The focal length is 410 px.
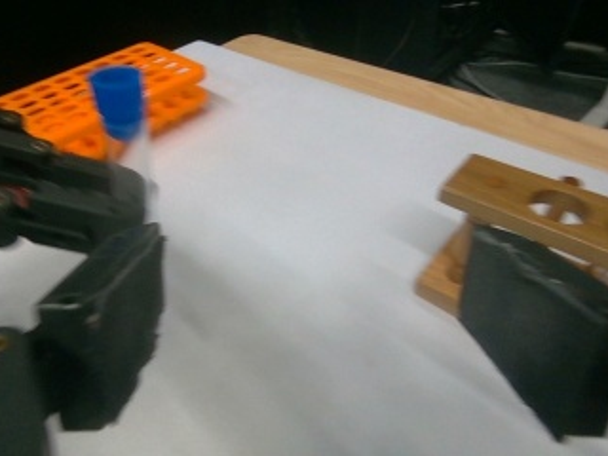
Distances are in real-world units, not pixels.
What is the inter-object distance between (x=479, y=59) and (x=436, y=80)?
36.1 centimetres

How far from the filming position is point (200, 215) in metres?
0.319

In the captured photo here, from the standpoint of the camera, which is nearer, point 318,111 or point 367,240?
point 367,240

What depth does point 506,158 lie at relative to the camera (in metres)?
0.348

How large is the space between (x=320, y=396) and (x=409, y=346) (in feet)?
0.188

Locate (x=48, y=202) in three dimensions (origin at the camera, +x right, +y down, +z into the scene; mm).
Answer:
(-86, -9, 132)

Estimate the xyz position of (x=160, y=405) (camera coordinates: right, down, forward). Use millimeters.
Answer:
(-77, 95, 214)

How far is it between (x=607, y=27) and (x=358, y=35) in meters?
1.079

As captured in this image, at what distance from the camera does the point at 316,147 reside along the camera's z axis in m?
0.377

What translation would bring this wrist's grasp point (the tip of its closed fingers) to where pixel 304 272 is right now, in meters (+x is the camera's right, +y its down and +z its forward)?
(0.000, 0.023, 0.161)

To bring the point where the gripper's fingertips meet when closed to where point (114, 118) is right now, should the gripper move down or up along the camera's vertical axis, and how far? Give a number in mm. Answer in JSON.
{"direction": "up", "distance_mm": 40}

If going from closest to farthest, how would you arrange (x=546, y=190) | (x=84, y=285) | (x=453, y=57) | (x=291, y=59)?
(x=84, y=285)
(x=546, y=190)
(x=291, y=59)
(x=453, y=57)

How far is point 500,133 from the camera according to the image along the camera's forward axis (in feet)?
1.350

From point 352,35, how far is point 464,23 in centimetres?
53.4

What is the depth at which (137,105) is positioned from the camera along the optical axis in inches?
4.82

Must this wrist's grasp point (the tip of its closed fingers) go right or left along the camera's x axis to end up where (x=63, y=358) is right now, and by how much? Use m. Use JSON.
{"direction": "left", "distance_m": 0.036}

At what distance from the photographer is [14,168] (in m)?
0.158

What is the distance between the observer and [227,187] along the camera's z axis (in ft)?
1.123

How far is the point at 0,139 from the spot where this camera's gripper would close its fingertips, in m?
0.129

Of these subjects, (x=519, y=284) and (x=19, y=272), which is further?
(x=19, y=272)

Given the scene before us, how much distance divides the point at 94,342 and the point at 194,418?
0.563 feet

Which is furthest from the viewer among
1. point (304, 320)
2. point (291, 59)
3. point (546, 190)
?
point (291, 59)

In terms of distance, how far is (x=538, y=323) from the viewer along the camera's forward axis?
7.8 cm

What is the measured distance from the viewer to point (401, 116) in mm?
404

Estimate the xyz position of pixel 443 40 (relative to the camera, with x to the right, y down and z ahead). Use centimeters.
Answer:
(53.4, -72.3, 163.3)

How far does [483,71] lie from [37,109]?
1.833 metres

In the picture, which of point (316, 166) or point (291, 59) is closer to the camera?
point (316, 166)
